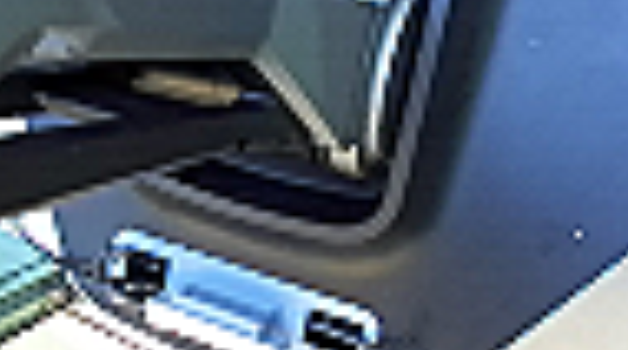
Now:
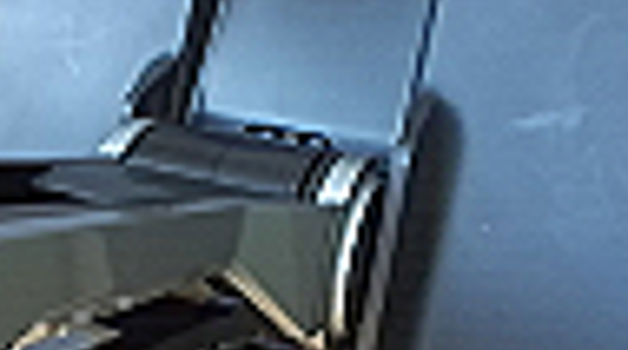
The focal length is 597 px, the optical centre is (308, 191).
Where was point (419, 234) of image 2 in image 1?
[462, 52]
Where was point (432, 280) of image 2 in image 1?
[474, 102]
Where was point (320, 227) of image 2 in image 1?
[359, 24]
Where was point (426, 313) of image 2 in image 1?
[465, 138]
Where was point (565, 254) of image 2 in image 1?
[623, 72]
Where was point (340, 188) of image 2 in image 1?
out of view
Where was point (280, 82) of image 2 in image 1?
out of view
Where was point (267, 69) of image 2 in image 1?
out of view
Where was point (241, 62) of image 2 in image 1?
out of view
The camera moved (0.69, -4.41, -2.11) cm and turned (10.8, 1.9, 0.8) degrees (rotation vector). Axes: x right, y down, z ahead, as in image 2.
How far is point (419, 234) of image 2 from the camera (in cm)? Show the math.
In image 1: (462, 52)
Lens distortion: small
Corrected for the turn = (462, 52) rotated by (-10.8, -1.9, -0.8) degrees = (436, 166)
Disparity in y = 166 − 234 = -68 px
Pixels from centre = 166 − 191 = -25 px
Depth = (focal length × move down − pixels from centre × move ahead) / disparity = (597 × (-4.41) − (-25) × (-2.11)) / (-68) = (-2632.77 − 52.75) / (-68) = -2685.52 / (-68) = 39.5 cm
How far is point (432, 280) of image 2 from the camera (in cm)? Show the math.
In image 1: (474, 102)
Lens distortion: small
Corrected for the turn = (474, 102) rotated by (-10.8, -1.9, -0.8) degrees = (451, 213)
Disparity in y = 213 − 280 = -67 px
Pixels from centre = 213 − 191 = 22 px
Depth = (focal length × move down − pixels from centre × move ahead) / disparity = (597 × (-4.41) − 22 × (-2.11)) / (-67) = (-2632.77 − (-46.42)) / (-67) = -2586.35 / (-67) = 38.6 cm
